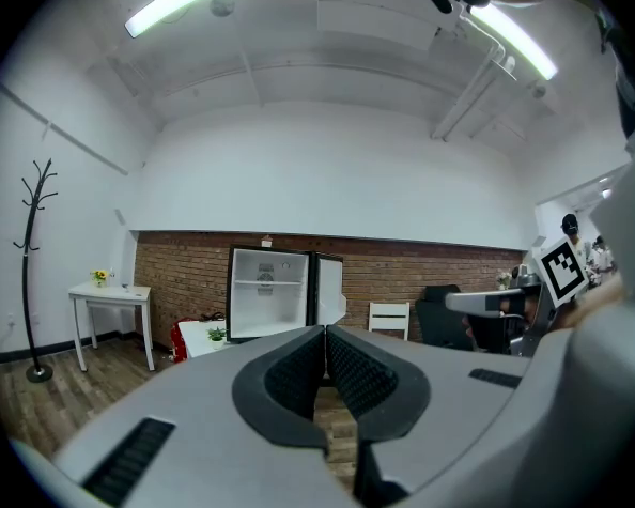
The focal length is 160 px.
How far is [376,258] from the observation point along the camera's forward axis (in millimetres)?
1460

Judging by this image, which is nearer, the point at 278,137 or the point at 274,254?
the point at 274,254

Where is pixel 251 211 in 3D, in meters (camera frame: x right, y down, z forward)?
(-0.598, -0.385, 1.384)

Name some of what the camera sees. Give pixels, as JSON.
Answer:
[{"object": "shelf", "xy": [259, 282]}]

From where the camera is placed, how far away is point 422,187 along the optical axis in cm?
140.3

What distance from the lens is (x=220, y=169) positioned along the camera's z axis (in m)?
1.428

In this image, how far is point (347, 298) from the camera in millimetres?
1422

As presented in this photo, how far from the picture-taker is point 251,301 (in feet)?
3.002

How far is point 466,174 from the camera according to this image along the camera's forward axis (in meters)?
1.427

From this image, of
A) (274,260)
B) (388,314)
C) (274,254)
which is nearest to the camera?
(274,254)

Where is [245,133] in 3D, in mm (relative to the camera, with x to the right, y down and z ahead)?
(-825, -1351, 1475)

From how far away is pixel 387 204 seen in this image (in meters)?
1.383

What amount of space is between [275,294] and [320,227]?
68.1 cm

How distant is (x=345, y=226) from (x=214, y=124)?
2.087 metres

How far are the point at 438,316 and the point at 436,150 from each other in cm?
186.7

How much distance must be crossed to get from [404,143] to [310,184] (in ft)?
3.972

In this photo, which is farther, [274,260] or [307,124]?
[307,124]

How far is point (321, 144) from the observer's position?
1449 millimetres
